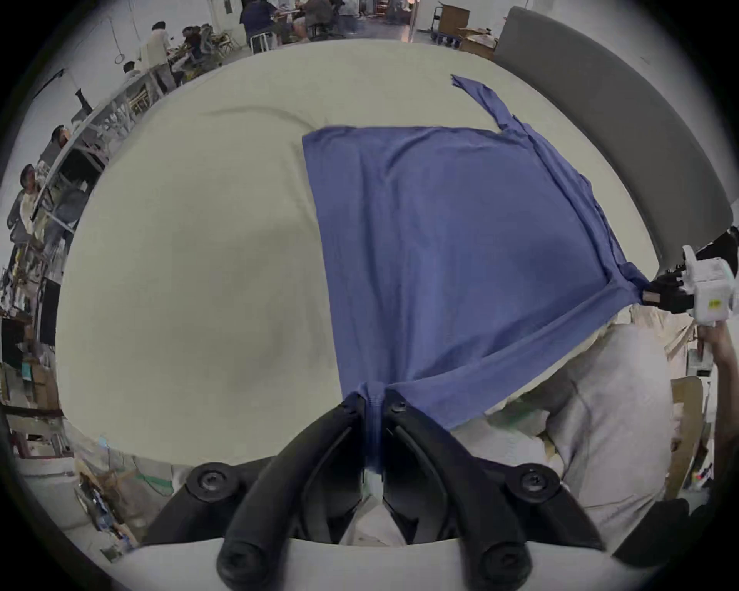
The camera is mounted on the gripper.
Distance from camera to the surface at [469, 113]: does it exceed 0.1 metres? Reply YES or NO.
YES.
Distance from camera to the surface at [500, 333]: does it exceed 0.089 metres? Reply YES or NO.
YES.
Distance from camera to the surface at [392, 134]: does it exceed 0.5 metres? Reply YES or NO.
NO.
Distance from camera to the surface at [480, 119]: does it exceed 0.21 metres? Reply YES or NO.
YES.
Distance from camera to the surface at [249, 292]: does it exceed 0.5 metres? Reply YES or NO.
NO.
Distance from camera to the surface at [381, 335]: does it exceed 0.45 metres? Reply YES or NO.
NO.
